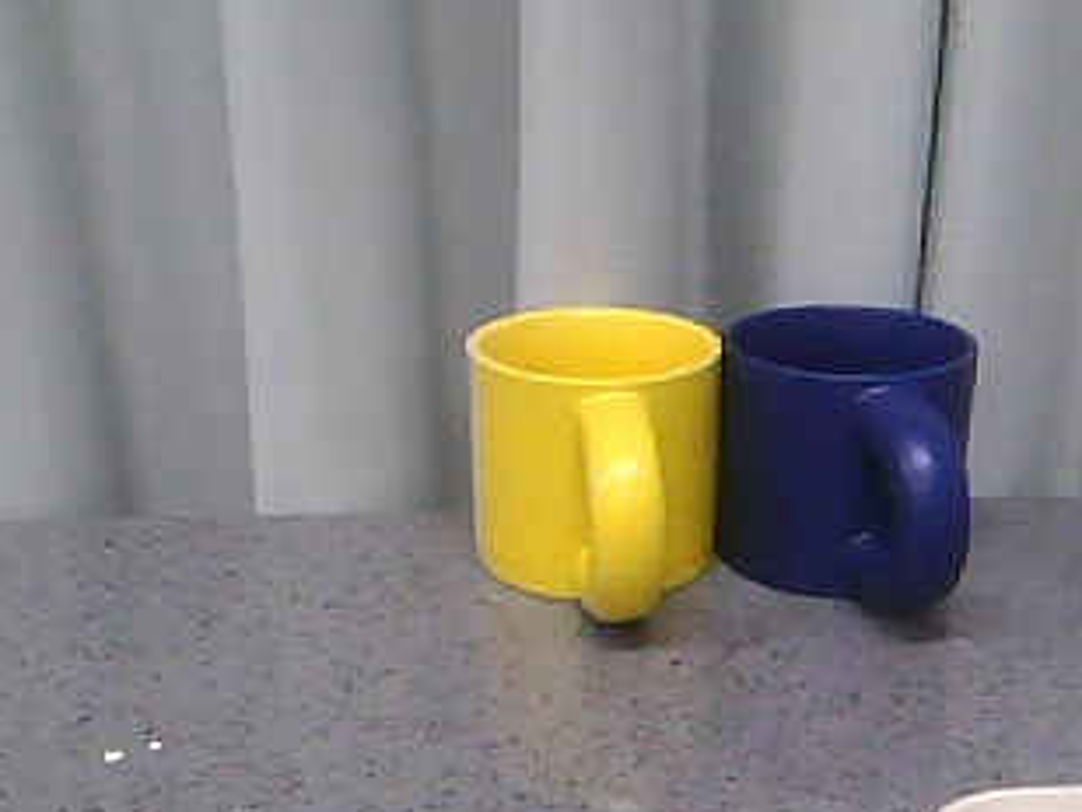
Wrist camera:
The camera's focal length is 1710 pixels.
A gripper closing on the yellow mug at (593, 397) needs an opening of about 3.3 inches.
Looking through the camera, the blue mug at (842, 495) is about 23.0 inches away.
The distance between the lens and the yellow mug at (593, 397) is 22.2 inches.
